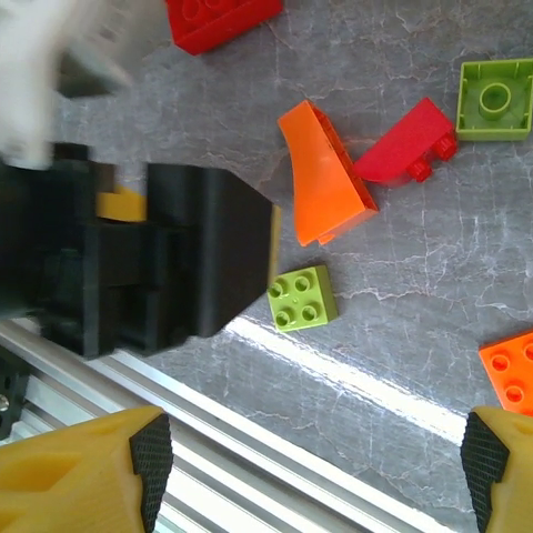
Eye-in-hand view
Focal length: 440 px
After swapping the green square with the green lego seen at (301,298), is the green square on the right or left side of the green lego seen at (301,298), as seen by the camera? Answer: left
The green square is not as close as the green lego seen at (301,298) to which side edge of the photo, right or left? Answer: left
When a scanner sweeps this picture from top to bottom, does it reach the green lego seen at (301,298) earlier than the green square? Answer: no
